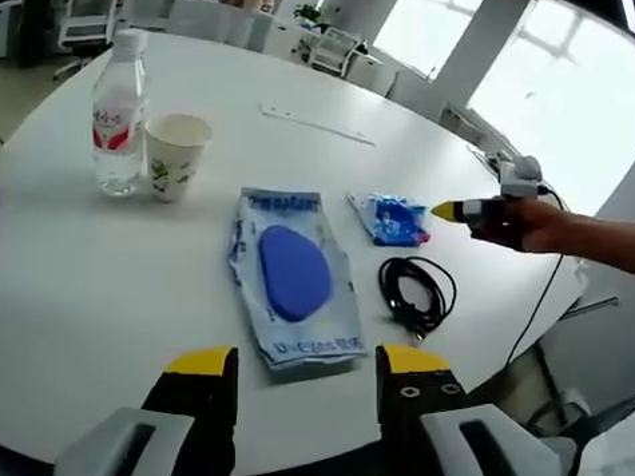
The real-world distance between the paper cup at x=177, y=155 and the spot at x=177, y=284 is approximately 12 centimeters.
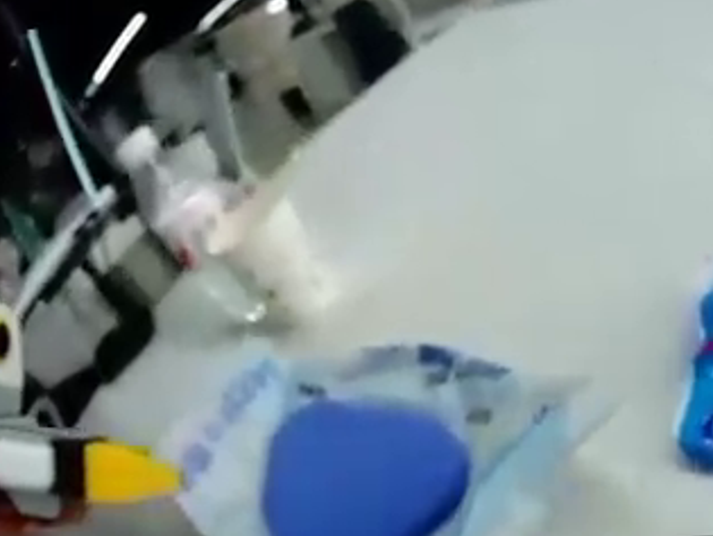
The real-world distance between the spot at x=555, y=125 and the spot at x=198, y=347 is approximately 37 centimeters.
